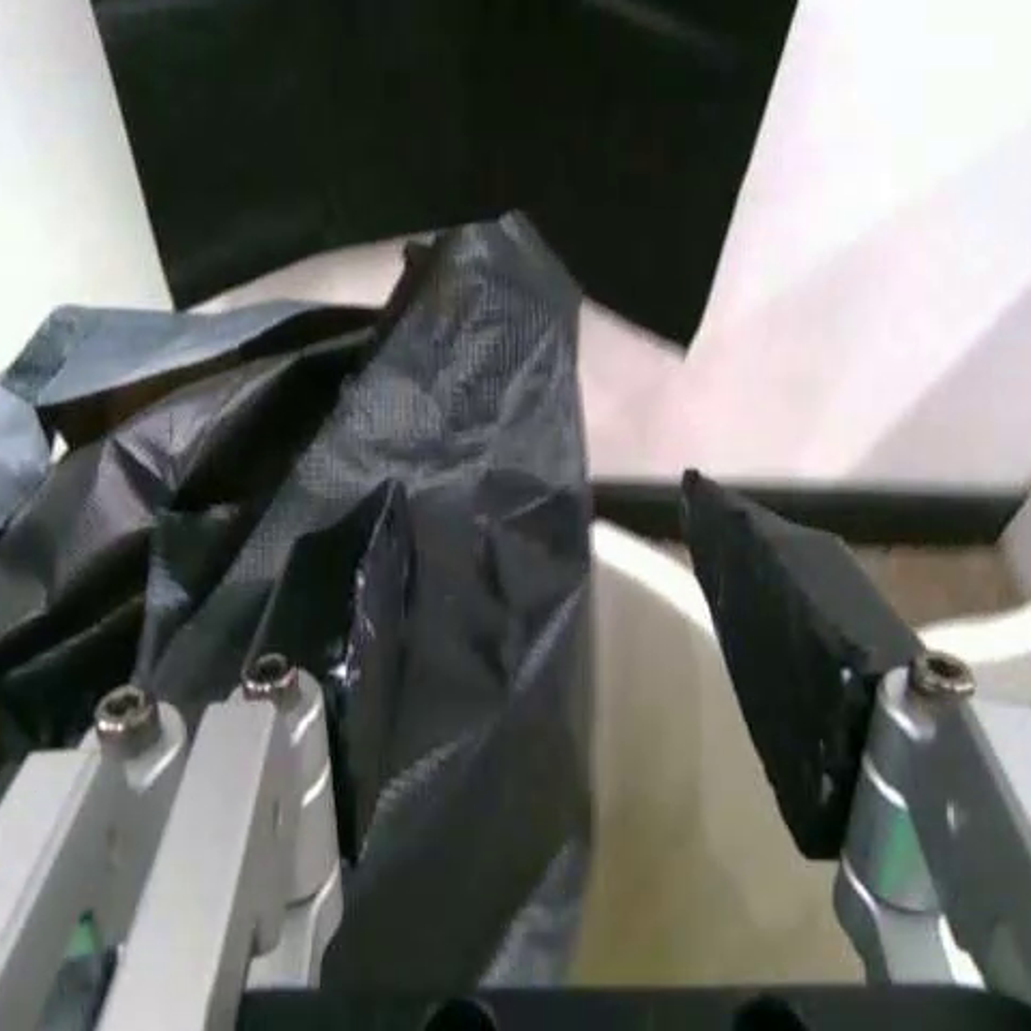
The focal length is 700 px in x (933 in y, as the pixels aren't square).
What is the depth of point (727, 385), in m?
0.479
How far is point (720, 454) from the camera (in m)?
0.519
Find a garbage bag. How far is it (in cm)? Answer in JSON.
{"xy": [295, 127], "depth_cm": 33.5}
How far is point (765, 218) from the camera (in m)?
0.405
